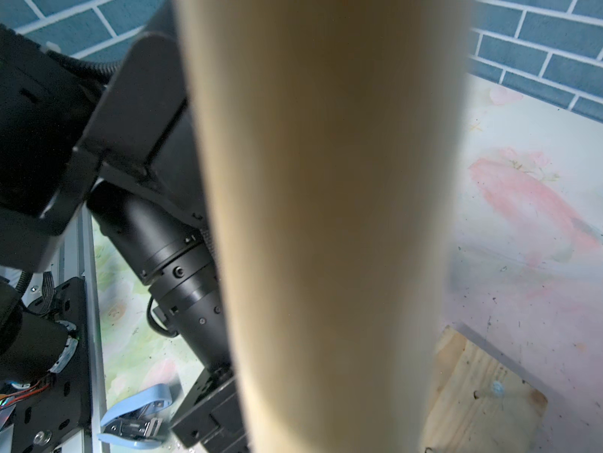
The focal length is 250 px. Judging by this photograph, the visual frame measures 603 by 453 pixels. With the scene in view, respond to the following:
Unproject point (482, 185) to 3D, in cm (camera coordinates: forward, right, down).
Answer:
(32.1, 24.6, -5.1)

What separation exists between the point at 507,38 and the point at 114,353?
0.737 m

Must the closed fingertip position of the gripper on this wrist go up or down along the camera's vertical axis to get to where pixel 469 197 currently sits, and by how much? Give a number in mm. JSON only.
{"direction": "up", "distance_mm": 89}

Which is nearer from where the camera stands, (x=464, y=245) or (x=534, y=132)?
(x=464, y=245)

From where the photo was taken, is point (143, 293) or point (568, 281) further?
point (143, 293)

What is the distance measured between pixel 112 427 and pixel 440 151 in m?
0.351

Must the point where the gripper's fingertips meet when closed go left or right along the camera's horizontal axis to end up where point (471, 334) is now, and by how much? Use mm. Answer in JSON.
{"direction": "right", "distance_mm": 157}

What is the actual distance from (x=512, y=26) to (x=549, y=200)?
1.014 ft

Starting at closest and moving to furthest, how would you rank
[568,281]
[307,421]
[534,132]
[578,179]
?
[307,421] → [568,281] → [578,179] → [534,132]

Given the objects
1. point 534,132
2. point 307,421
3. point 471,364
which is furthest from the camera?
point 534,132

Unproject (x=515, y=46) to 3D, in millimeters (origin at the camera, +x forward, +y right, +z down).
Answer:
(408, 369, -288)

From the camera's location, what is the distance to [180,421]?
0.114 m

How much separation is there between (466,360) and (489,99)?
422 millimetres

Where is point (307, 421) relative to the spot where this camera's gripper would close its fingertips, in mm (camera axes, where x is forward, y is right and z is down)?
(-20, -9, 0)

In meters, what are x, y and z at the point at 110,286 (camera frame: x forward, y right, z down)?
(0.389, -0.268, 0.080)

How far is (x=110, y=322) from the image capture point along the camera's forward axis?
0.353m

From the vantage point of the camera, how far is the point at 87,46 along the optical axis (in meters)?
0.431

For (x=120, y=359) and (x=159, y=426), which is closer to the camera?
(x=159, y=426)

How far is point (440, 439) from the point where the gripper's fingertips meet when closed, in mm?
147

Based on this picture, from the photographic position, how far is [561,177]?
0.977 ft

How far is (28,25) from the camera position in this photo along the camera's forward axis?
398 millimetres

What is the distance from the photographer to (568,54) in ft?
1.156

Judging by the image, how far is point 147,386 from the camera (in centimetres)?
29.1

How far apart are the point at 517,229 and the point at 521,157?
0.120 meters

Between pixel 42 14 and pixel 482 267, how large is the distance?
648 mm

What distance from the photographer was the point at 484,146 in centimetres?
35.8

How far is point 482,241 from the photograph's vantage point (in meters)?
0.279
